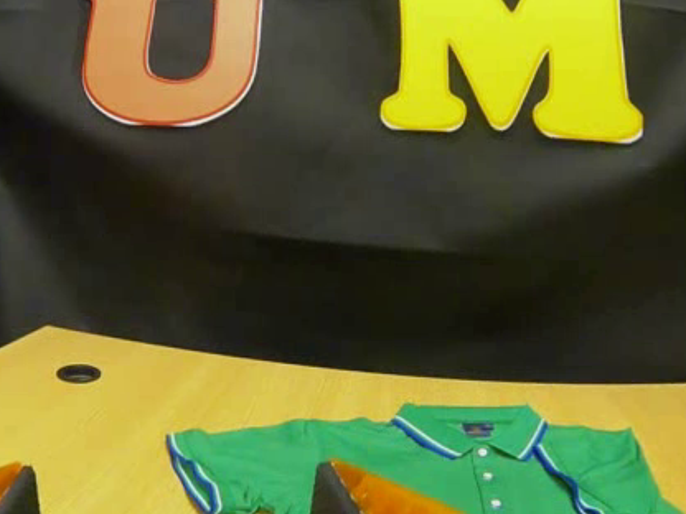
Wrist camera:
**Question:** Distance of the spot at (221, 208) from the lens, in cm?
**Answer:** Somewhere near 70.2cm.

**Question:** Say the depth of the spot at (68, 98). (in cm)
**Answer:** Its depth is about 67.6cm.

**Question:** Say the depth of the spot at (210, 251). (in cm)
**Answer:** It's about 73.4cm away.

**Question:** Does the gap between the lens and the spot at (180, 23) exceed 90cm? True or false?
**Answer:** False.

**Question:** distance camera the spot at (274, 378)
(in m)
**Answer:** Estimated at 0.620m.

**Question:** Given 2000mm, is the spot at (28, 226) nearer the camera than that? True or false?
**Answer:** True.

